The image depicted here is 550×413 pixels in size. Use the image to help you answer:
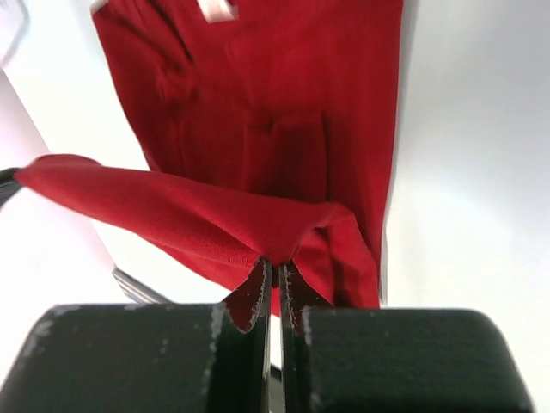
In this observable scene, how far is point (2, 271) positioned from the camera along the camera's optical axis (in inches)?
27.40

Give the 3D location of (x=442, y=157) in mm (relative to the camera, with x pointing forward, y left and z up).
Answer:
(162, -79, 25)

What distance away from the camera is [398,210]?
19.6 cm

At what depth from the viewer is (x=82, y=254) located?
2.648ft

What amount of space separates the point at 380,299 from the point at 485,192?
118 mm

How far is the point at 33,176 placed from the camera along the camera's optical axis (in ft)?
0.794

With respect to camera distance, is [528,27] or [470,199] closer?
[528,27]

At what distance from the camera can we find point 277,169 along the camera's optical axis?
22.5cm

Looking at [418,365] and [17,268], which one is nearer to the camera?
[418,365]

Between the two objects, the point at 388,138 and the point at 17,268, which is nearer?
the point at 388,138

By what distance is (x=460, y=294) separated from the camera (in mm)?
199

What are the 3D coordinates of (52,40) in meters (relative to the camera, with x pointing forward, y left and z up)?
(0.391, 0.266, 0.197)

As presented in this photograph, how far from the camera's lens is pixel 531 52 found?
12.0 cm

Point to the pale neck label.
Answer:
[215, 9]

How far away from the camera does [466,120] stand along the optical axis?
0.146 m

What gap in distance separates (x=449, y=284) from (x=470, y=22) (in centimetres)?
14.1

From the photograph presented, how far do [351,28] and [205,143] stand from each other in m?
0.150
